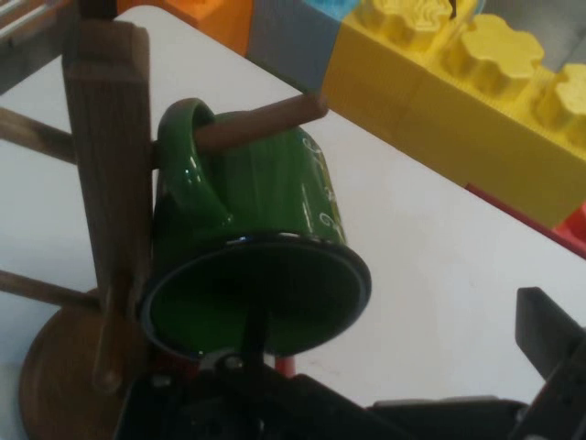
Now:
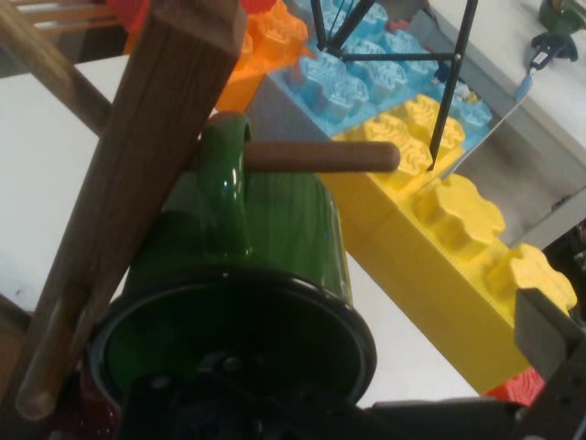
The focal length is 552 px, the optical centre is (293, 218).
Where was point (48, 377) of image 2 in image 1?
[110, 358]
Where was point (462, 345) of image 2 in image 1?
[528, 184]
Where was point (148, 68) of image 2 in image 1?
[83, 113]
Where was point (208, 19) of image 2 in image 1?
[110, 61]
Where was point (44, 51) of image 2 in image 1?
[5, 121]
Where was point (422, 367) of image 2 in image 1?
[477, 224]
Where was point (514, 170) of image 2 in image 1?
out of view
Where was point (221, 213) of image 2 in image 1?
[193, 198]
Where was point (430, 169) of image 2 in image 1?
[453, 16]
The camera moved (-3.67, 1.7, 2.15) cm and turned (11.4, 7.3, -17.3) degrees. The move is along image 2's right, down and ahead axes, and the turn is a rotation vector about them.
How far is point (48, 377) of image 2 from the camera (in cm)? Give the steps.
Same point in image 1: (110, 358)
Lens distortion: small
Without the rotation = (110, 358) rotated by (-11.4, -7.3, 17.3) degrees = (-43, 411)
Disparity in x = -43 − 48 = -91 px
Pixels from centre = -43 − 293 = -336 px
Depth = (focal length × move right − pixels from centre × move ahead) / disparity = (552 × (-3.67) − (-336) × 2.15) / (-91) = (-2025.84 − (-722.4)) / (-91) = -1303.44 / (-91) = 14.3 cm
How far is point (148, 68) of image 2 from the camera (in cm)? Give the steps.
Same point in image 1: (83, 113)
Lens distortion: small
Without the rotation = (83, 113) rotated by (-11.4, -7.3, 17.3) degrees = (33, 150)
Disparity in x = 33 − 148 = -115 px
Pixels from centre = 33 − 293 = -260 px
Depth = (focal length × move right − pixels from centre × move ahead) / disparity = (552 × (-3.67) − (-260) × 2.15) / (-115) = (-2025.84 − (-559)) / (-115) = -1466.84 / (-115) = 12.8 cm
